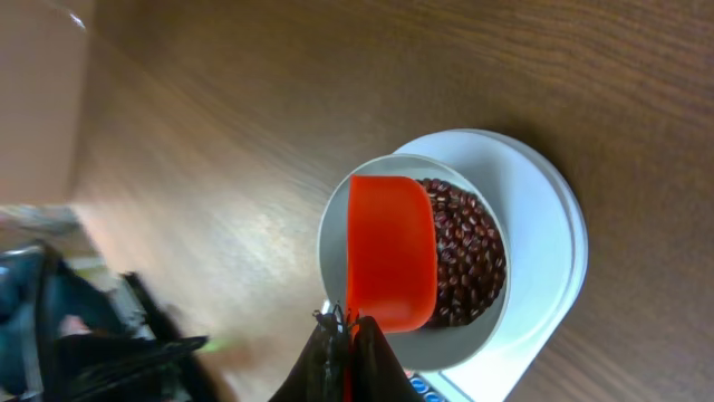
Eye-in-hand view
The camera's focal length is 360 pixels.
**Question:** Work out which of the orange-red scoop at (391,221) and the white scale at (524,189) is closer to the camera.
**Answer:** Pretty sure it's the orange-red scoop.

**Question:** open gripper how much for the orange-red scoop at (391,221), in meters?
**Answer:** 0.026 m

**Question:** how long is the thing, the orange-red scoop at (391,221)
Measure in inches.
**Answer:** 1.9 in, roughly.

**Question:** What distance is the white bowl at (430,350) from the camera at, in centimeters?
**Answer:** It's 20.9 cm away.

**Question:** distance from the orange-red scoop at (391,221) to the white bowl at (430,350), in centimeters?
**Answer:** Just about 13.2 cm.

